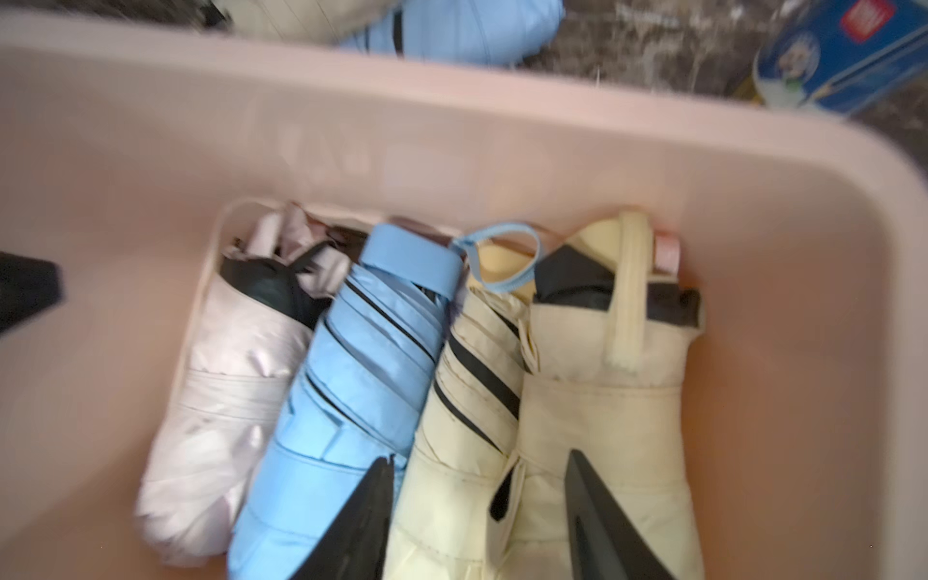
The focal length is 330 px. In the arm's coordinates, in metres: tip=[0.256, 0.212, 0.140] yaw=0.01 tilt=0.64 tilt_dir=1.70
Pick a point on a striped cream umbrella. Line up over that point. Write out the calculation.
Striped cream umbrella: pixel (472, 383)
Where the gripper would land: (482, 438)
Error right in the image ≈ -0.004 m
Error up in the image ≈ 0.022 m
Image right, in the arm's axes = (cos(yaw), sin(yaw)) = (cos(0.01), sin(0.01)) = (1.000, 0.010)
Image up, in the arm's axes = (-sin(yaw), cos(yaw)) = (-0.010, 1.000)
Move = error right * image right + error up * image up = -0.004 * (1.000, 0.010) + 0.022 * (-0.010, 1.000) = (-0.004, 0.022) m
Goal = tip + move = (0.256, 0.212) + (-0.004, 0.022) = (0.252, 0.234) m
Length of the move = sqrt((-0.004)^2 + 0.022^2) = 0.022 m
Lined up already (within 0.02 m)? 0.022 >= 0.02, so no
